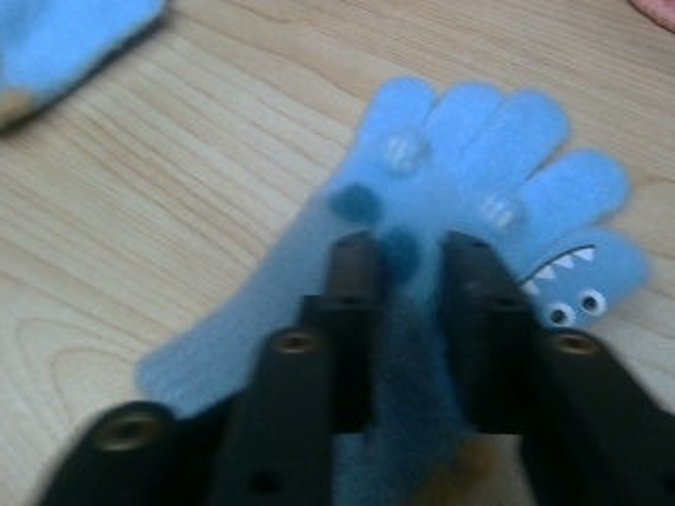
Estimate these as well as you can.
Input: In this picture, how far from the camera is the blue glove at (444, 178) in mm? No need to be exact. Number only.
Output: 112
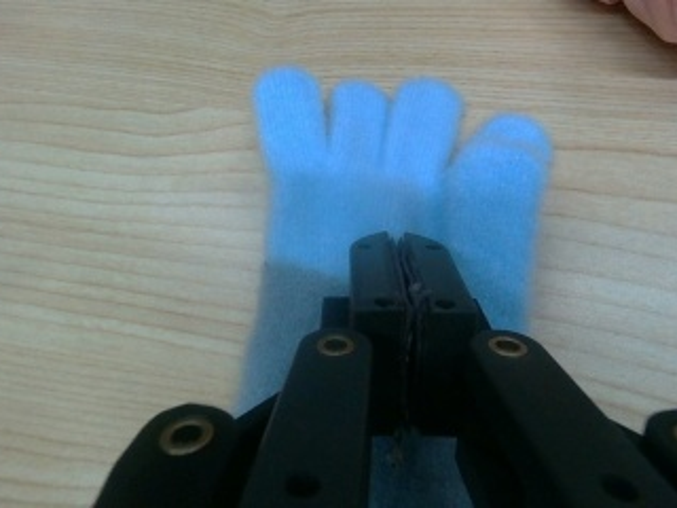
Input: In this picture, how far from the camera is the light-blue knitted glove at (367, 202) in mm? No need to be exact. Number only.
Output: 105
